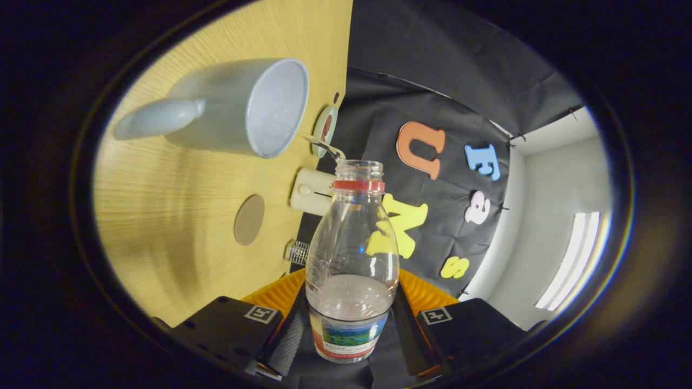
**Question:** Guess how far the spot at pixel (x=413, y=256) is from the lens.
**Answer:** Around 36.9 in.

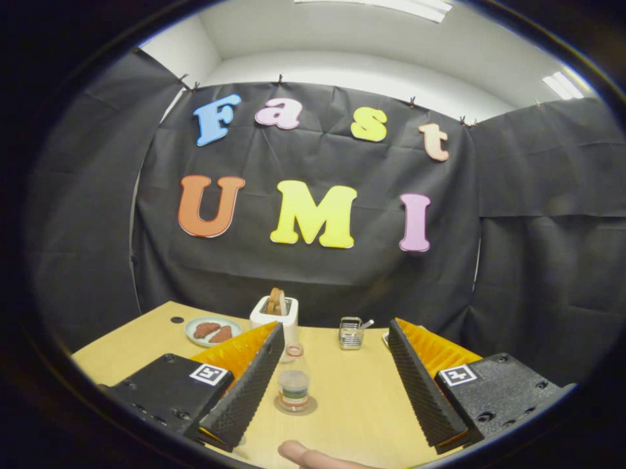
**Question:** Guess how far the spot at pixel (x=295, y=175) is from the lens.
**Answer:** Around 34.8 in.

